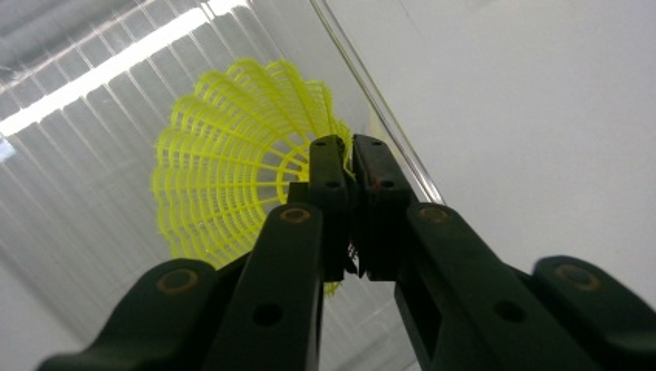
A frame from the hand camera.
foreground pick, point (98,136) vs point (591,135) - point (98,136)
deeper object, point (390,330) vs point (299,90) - point (390,330)
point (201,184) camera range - 15.0 centimetres
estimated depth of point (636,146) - 19.6 centimetres
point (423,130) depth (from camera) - 17.0 centimetres
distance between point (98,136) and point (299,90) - 8.9 centimetres
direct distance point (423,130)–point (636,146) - 13.6 centimetres
